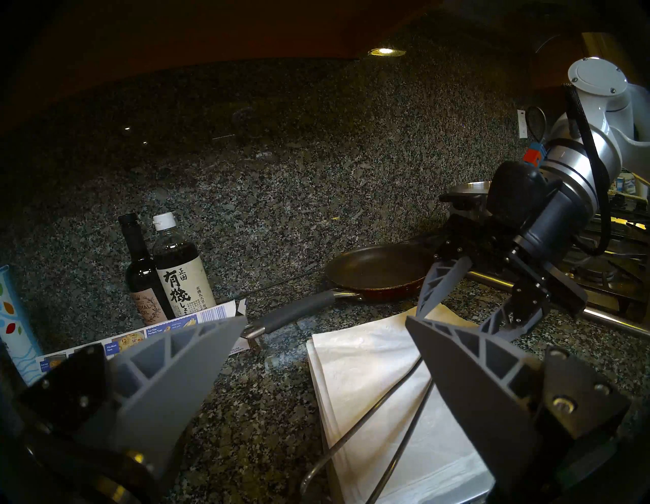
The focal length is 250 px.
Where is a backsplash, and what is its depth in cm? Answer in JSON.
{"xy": [285, 165], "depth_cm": 49.6}
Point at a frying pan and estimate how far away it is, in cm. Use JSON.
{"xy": [380, 273], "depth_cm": 47.6}
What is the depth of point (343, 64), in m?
0.496
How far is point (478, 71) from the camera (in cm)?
67.0
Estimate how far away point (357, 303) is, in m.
0.416
